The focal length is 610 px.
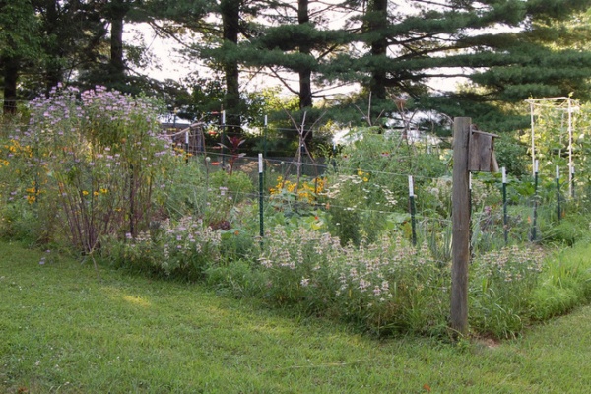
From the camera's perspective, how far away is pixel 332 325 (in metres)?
4.58

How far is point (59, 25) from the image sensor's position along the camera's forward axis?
60.2 feet

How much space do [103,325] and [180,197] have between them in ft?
8.79

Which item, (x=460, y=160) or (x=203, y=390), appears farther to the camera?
(x=460, y=160)

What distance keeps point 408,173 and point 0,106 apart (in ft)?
39.3

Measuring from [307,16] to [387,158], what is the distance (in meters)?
11.1

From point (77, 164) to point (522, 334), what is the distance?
4.60 metres

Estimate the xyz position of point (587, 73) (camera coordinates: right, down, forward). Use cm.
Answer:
(743, -315, 1549)

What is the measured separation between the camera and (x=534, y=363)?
3.89 meters

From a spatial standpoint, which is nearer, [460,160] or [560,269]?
[460,160]

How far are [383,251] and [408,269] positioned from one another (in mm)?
248

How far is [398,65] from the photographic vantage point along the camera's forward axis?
54.5 feet

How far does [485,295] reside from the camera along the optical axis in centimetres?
465

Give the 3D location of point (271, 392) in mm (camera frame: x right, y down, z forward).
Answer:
(-134, 1084, 3375)

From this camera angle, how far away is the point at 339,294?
4.55 m

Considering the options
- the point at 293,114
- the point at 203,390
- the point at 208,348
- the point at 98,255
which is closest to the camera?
the point at 203,390

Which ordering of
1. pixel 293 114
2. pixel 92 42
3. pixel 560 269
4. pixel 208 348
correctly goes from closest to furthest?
pixel 208 348, pixel 560 269, pixel 293 114, pixel 92 42

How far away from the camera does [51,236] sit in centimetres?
695

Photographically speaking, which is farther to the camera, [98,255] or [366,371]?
[98,255]

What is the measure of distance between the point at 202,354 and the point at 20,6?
1493cm

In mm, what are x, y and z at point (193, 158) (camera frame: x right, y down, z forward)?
(-1490, -569, 8898)

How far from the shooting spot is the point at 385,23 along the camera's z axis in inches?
673

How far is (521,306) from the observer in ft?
15.4
